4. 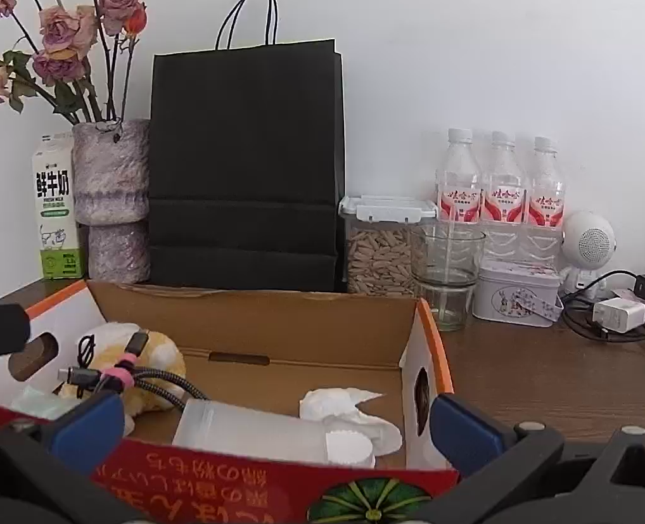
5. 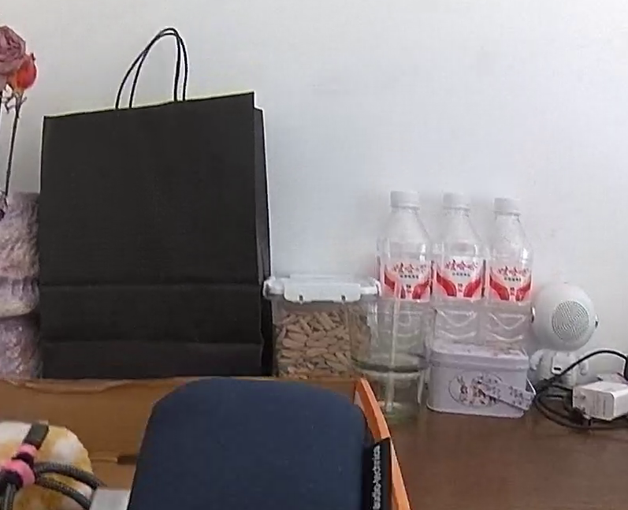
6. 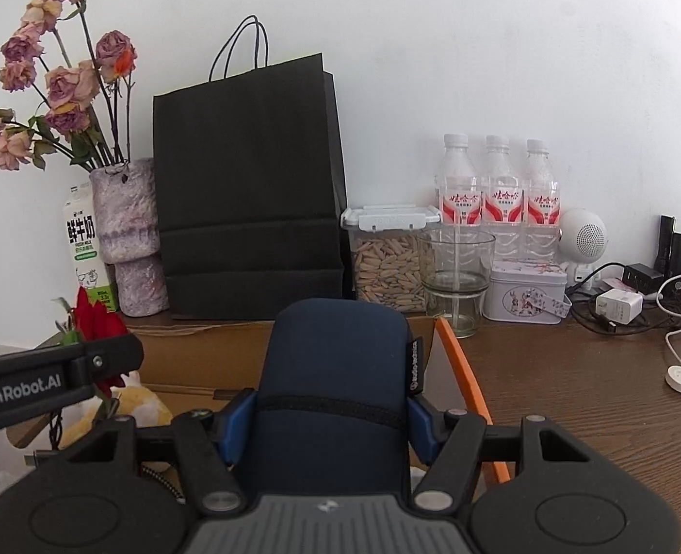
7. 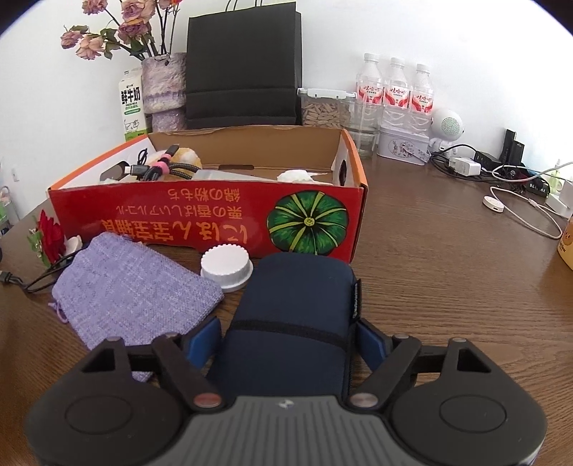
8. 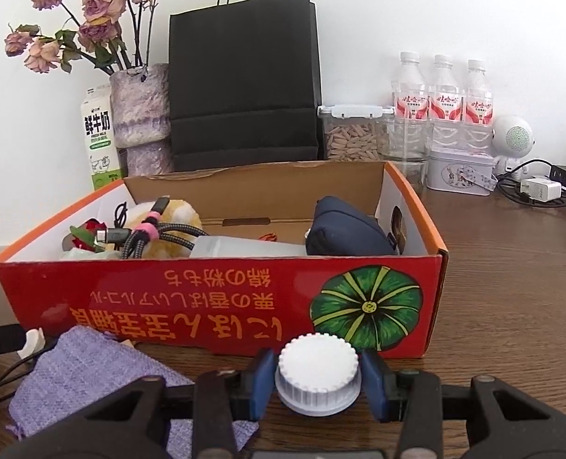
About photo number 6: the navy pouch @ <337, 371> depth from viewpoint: 127 millimeters
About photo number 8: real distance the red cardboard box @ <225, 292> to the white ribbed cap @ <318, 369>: 77 millimeters
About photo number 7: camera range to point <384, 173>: 415 millimeters
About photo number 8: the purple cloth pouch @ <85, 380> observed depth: 167 millimeters
